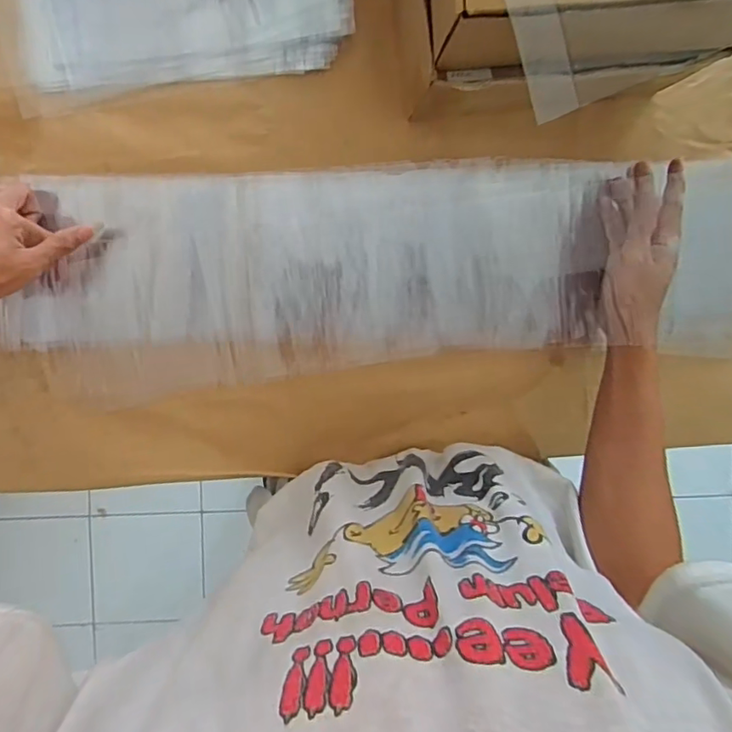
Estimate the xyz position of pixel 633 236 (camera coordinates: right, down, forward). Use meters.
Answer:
(0.237, -0.120, 0.483)

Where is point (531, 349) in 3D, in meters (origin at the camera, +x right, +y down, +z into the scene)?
(0.161, -0.021, 0.541)

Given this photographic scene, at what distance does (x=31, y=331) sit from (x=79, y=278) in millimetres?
68

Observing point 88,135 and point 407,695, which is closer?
point 407,695

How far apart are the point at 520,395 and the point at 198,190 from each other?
0.380 meters

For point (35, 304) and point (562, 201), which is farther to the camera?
point (562, 201)

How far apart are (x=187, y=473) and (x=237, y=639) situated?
266 millimetres

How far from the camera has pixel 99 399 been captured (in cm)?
50.4

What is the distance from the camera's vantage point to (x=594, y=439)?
494 mm

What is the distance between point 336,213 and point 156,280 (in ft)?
0.610

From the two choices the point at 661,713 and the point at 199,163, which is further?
the point at 199,163

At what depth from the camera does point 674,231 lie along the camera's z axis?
1.559 ft

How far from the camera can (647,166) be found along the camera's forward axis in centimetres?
49.9

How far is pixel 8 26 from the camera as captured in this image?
42.8cm

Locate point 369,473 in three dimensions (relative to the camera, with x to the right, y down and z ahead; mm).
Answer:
(0, 87, 463)

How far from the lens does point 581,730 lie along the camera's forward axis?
21.4 centimetres

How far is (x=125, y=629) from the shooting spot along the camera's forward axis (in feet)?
4.709

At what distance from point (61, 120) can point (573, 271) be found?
0.519 meters

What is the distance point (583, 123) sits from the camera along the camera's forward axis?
52.6cm

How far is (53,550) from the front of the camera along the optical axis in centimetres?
138.5

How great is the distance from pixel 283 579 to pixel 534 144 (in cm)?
46.8
